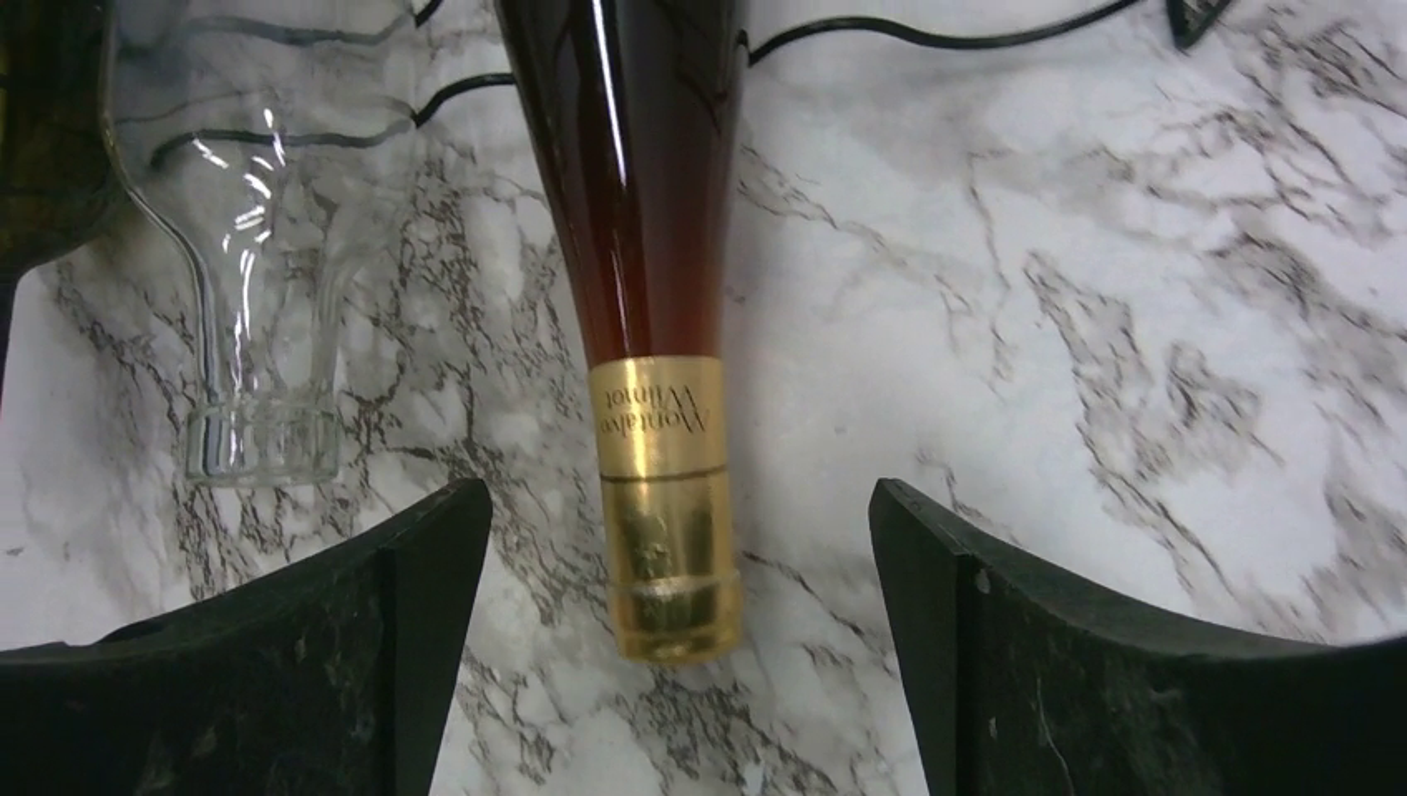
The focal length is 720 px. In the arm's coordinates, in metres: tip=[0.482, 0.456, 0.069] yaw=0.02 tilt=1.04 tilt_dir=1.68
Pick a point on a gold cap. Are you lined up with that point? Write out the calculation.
Gold cap: at (657, 393)
Going straight down, the gripper lands at: (681, 493)
Gap right in the image ≈ -0.004 m
Gap up in the image ≈ 0.020 m
Image right, in the arm's axes = (cos(yaw), sin(yaw)) = (cos(0.02), sin(0.02)) = (1.000, 0.020)
Image up, in the arm's axes = (-sin(yaw), cos(yaw)) = (-0.020, 1.000)
Move = gap right × image right + gap up × image up = -0.004 × (1.000, 0.020) + 0.020 × (-0.020, 1.000) = (-0.004, 0.020) m
Target = tip + move = (0.482, 0.456) + (-0.004, 0.020) = (0.478, 0.476) m
Distance to move = √((-0.004)² + 0.020²) = 0.02040 m
Lined up (within 0.02 m)? 0.02040 ≥ 0.02, so no
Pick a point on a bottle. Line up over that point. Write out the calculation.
Bottle: at (628, 65)
Going straight down, the gripper lands at: (681, 493)
Gap right in the image ≈ -0.009 m
Gap up in the image ≈ 0.088 m
Image right, in the arm's axes = (cos(yaw), sin(yaw)) = (cos(0.02), sin(0.02)) = (1.000, 0.020)
Image up, in the arm's axes = (-sin(yaw), cos(yaw)) = (-0.020, 1.000)
Move = gap right × image right + gap up × image up = -0.009 × (1.000, 0.020) + 0.088 × (-0.020, 1.000) = (-0.011, 0.088) m
Target = tip + move = (0.482, 0.456) + (-0.011, 0.088) = (0.471, 0.544) m
Distance to move = √((-0.011)² + 0.088²) = 0.089 m
Already lined up (within 0.02 m)? 0.089 ≥ 0.02, so no
